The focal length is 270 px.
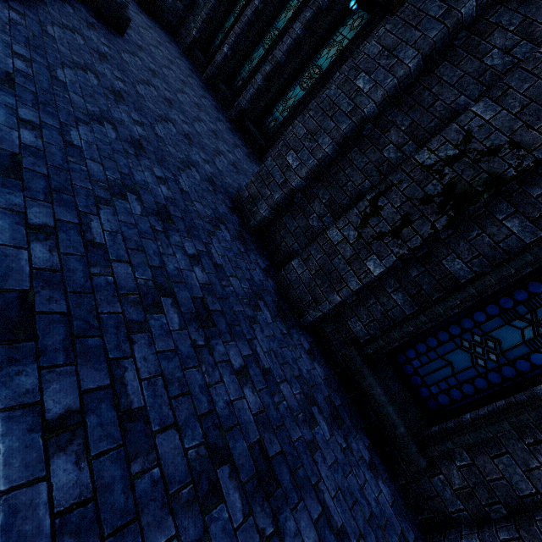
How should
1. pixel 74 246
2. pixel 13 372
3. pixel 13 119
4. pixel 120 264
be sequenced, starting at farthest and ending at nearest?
pixel 13 119 > pixel 120 264 > pixel 74 246 > pixel 13 372

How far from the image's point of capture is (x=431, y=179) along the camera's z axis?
11.1ft

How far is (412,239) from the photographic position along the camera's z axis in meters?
3.44

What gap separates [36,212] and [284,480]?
3053 millimetres

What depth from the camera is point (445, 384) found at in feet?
12.1

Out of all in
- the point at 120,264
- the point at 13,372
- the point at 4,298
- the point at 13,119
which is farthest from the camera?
the point at 13,119

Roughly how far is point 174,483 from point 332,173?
14.4ft

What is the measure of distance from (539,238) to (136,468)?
4272 mm

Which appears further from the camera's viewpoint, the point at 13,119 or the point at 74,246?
the point at 13,119

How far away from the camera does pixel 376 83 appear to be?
394 centimetres

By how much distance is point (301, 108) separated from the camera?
354 inches

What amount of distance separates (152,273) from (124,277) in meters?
0.30

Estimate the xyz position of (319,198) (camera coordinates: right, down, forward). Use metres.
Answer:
(0.83, -1.23, 4.60)

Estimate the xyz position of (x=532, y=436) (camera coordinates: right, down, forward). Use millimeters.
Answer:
(2734, 1733, 2836)

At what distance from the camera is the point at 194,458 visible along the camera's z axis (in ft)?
6.24

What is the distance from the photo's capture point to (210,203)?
4676 mm

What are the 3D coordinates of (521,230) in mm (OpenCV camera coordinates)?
(2830, -455, 3064)

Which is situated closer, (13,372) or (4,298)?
(13,372)

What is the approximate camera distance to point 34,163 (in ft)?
8.26

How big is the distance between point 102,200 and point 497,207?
4471 millimetres

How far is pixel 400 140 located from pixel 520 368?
335 cm

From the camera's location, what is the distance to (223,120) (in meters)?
9.75

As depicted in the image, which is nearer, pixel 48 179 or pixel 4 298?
pixel 4 298
